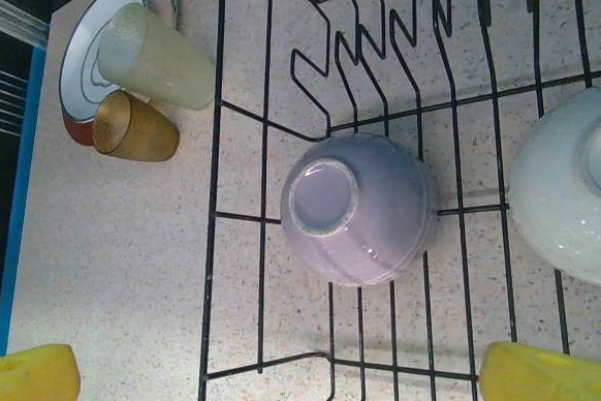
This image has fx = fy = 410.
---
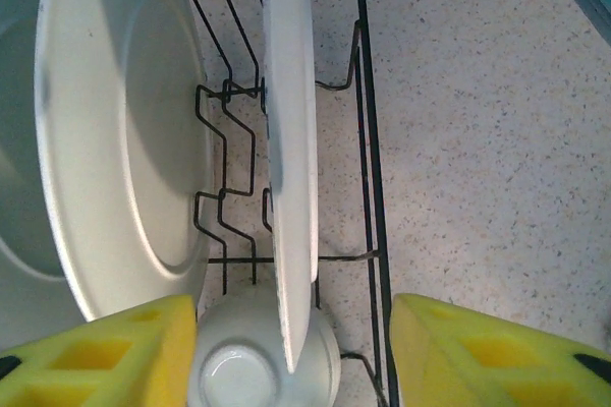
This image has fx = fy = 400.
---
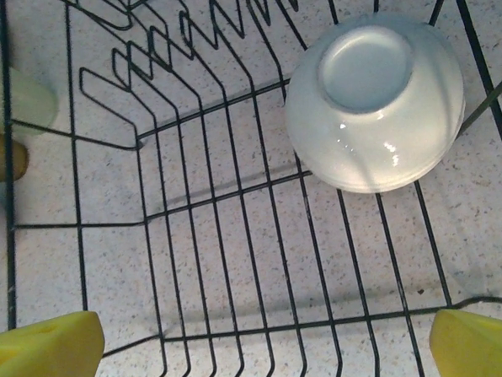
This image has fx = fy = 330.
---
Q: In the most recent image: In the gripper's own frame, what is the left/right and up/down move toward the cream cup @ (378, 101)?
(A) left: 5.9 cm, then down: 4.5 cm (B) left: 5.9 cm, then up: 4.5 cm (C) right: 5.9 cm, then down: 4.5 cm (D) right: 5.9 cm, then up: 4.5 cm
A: D
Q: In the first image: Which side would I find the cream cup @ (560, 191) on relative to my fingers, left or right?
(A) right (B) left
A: A
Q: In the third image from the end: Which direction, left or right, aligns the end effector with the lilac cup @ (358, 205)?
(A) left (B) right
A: B
